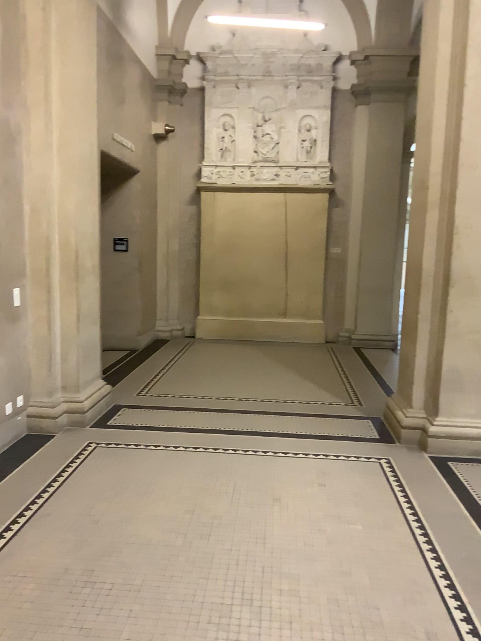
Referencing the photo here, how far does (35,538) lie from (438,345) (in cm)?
321

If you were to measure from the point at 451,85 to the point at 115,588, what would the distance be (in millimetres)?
4049

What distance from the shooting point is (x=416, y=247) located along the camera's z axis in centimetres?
437

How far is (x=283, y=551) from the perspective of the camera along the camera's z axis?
9.32 feet

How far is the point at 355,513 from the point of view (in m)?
3.26

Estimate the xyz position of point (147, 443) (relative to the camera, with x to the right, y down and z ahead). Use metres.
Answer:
(-0.74, 1.05, 4.29)

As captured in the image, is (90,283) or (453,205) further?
(90,283)

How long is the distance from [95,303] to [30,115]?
5.38 ft

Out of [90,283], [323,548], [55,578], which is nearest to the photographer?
[55,578]

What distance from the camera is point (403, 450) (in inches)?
170

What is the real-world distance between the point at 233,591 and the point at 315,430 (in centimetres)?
234

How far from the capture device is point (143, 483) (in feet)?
11.7

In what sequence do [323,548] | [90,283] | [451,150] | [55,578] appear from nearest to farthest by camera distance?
1. [55,578]
2. [323,548]
3. [451,150]
4. [90,283]

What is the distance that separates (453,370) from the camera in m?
4.25

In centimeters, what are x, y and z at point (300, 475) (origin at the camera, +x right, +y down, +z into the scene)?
(43, 115, 378)

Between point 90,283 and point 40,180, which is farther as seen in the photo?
point 90,283

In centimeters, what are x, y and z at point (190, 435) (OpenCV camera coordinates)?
(-41, 103, 448)

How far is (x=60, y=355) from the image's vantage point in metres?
4.70

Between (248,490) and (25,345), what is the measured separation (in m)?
2.28

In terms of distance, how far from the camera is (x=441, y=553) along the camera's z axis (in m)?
2.84

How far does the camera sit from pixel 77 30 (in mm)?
4539

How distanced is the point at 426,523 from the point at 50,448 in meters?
2.74
